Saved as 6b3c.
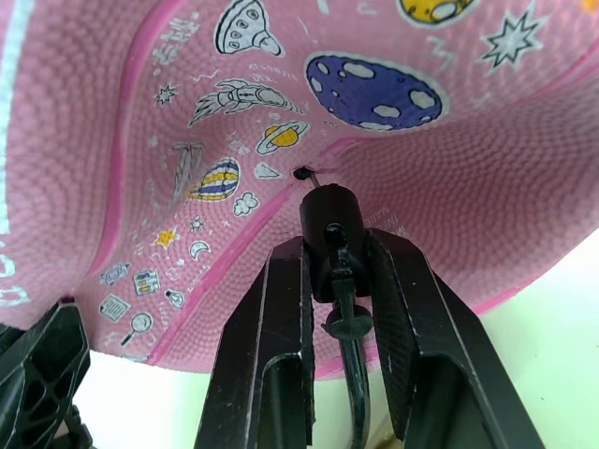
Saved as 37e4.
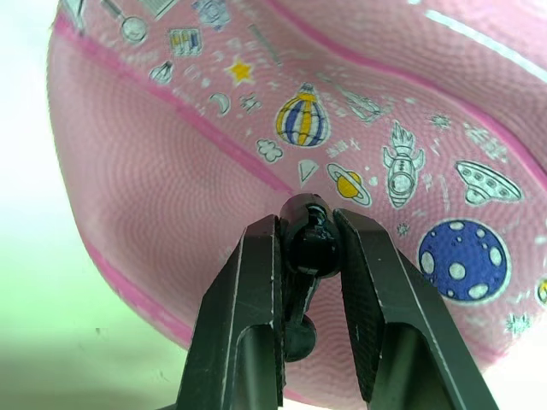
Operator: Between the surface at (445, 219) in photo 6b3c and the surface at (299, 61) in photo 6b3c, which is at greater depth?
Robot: surface at (445, 219) in photo 6b3c
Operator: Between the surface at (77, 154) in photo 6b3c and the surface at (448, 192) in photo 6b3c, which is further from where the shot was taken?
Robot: surface at (448, 192) in photo 6b3c
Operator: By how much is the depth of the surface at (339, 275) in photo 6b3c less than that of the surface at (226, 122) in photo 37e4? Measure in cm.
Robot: 2.7
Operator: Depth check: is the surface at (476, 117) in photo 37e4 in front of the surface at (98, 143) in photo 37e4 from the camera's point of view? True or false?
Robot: True.
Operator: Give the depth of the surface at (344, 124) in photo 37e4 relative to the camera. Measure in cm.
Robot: 10.8
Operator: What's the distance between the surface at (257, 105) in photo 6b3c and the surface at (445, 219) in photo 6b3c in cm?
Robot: 6.1
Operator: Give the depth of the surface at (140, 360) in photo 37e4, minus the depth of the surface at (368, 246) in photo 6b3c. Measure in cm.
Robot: 6.4
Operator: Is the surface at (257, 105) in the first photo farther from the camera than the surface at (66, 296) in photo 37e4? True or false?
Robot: False.
